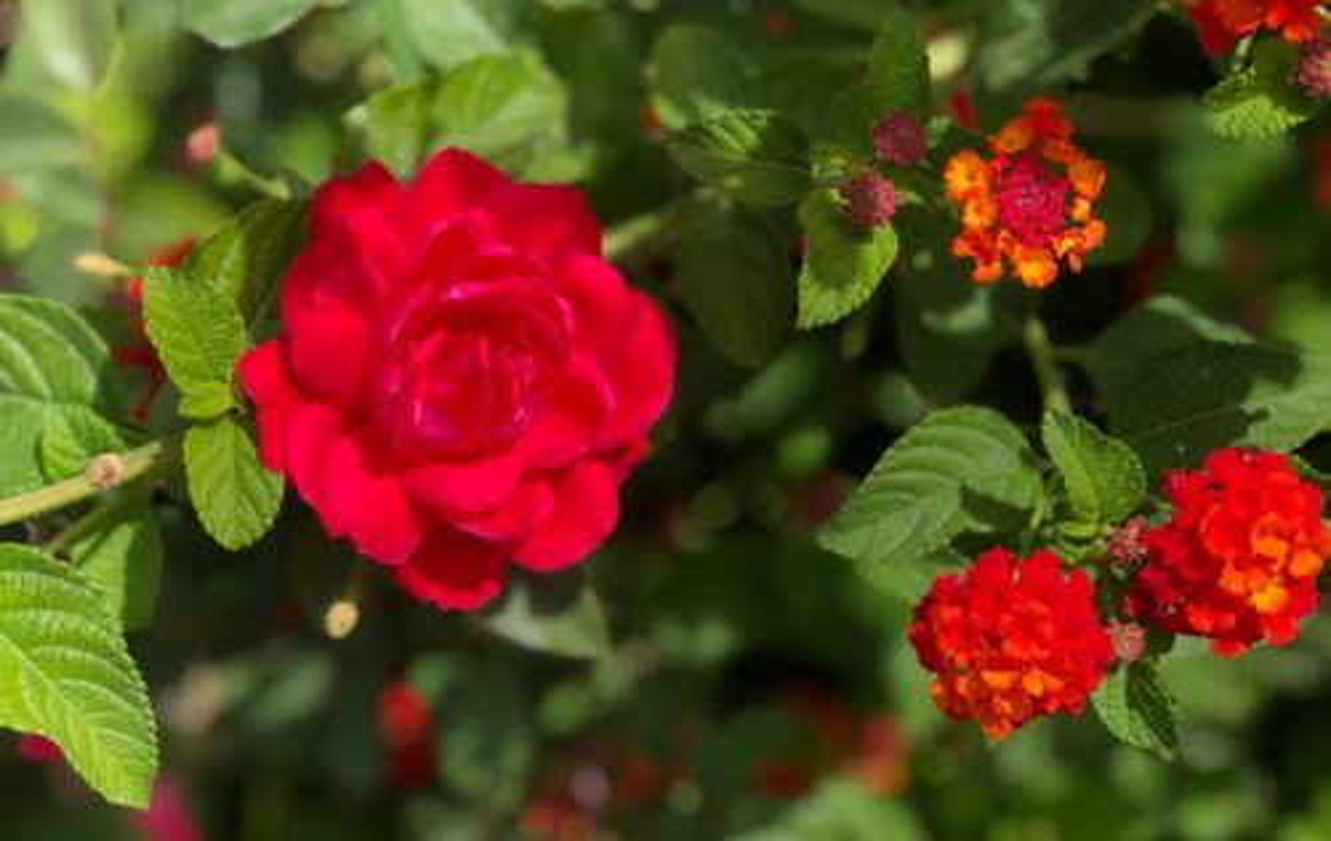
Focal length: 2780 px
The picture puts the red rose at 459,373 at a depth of 43.0 centimeters.
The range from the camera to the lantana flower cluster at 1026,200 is 41.4 centimeters.
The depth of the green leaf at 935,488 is 45.0 centimeters.
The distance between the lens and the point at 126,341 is 49.7 centimeters.
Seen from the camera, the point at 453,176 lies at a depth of 43.7 centimeters.
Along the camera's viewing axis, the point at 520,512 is 43.6 centimeters out.
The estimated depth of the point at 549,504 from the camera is 43.9 centimeters.
